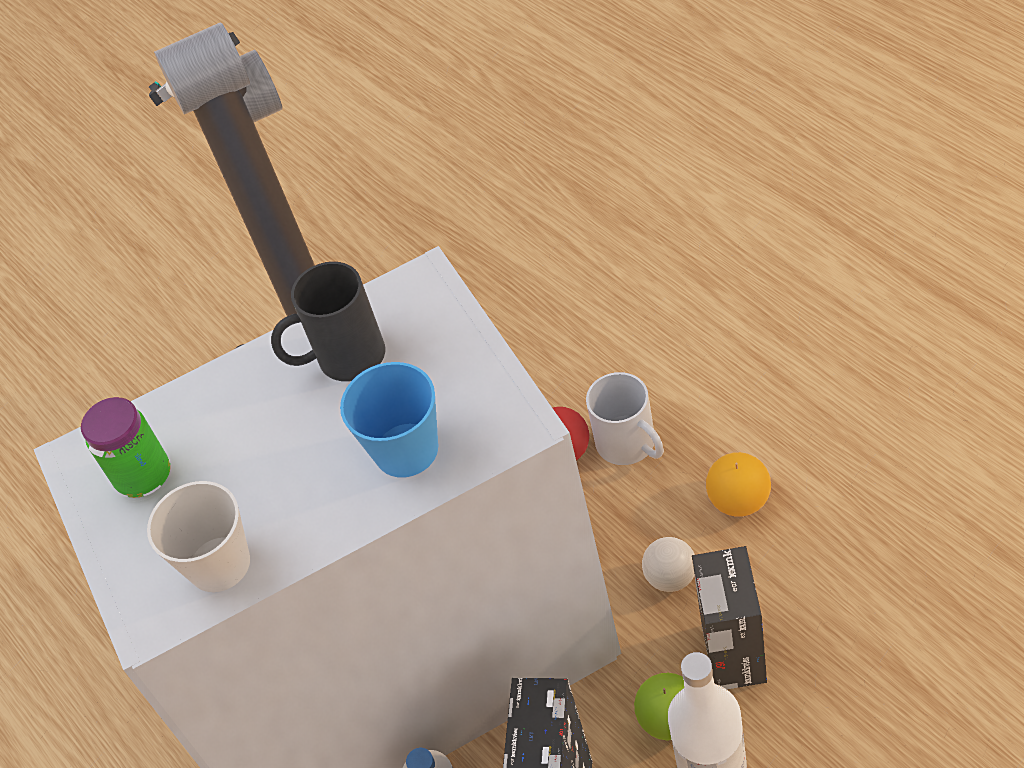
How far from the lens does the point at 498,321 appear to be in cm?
227.0

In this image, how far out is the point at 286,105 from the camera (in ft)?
8.585

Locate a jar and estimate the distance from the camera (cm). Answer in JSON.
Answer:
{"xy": [125, 447], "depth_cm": 153.3}

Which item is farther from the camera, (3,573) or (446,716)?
(3,573)

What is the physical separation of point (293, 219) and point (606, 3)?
867 millimetres

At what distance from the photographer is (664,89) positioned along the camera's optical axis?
2.495m

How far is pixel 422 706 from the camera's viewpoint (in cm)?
178.3

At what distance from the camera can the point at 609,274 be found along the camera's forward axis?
228.9cm

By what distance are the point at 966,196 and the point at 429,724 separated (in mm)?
1083

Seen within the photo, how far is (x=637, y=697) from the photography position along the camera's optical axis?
1.833 m

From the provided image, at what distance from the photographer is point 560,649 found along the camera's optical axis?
6.046ft

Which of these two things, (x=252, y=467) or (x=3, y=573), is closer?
(x=252, y=467)

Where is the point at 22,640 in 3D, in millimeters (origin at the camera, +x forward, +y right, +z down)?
(2081, -637, 334)

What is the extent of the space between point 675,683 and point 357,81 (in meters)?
1.240

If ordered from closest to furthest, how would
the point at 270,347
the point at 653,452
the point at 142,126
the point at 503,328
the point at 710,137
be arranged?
the point at 270,347 < the point at 653,452 < the point at 503,328 < the point at 710,137 < the point at 142,126

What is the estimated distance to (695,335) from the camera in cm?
219.8

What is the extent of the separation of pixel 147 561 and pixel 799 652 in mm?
787

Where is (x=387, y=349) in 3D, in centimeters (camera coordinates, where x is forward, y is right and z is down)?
(165.9, -12.9, -3.6)
